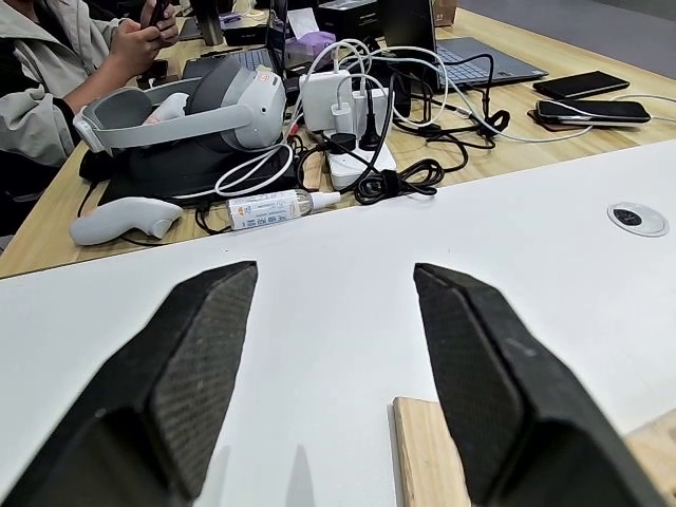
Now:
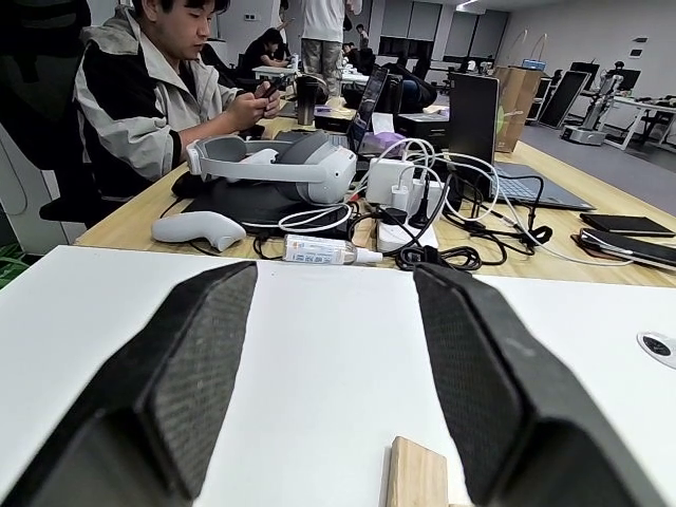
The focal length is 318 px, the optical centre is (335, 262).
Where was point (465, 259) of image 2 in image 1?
[426, 172]
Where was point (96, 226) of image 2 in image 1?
[8, 248]
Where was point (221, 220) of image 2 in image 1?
[146, 203]
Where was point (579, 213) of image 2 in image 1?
[532, 84]
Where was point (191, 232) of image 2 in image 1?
[119, 227]
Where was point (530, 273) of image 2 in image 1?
[494, 168]
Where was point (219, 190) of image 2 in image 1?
[135, 162]
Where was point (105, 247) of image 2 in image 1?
[25, 272]
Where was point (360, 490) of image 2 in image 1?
[374, 455]
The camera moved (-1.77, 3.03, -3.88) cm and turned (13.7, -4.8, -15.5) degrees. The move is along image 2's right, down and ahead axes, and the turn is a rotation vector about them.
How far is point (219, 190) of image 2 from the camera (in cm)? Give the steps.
In image 1: (135, 162)
Lens distortion: small
With the camera's turn undone = (135, 162) rotated by (-13.7, 4.8, 15.5) degrees = (201, 202)
Disparity in x = 201 - 219 = -18 px
Pixels from centre = 201 - 335 = -134 px
Depth = (focal length × move right - pixels from centre × move ahead) / disparity = (318 × (-1.77) - (-134) × (-3.88)) / (-18) = (-562.86 - 519.92) / (-18) = -1082.78 / (-18) = 60.2 cm
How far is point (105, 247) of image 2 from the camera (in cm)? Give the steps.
In image 1: (25, 272)
Lens distortion: small
With the camera's turn undone = (25, 272) rotated by (-13.7, 4.8, 15.5) degrees = (70, 270)
Disparity in x = 70 - 105 = -35 px
Pixels from centre = 70 - 335 = -265 px
Depth = (focal length × move right - pixels from centre × move ahead) / disparity = (318 × (-1.77) - (-265) × (-3.88)) / (-35) = (-562.86 - 1028.2) / (-35) = -1591.06 / (-35) = 45.5 cm
